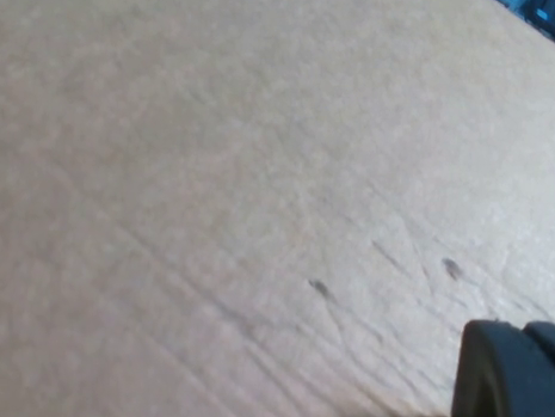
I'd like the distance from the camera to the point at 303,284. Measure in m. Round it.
0.13 m
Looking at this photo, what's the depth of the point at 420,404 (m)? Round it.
0.12 m
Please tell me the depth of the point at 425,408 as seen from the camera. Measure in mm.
120 mm
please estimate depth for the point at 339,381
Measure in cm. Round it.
12 cm
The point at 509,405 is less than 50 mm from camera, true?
no
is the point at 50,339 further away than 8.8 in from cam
no
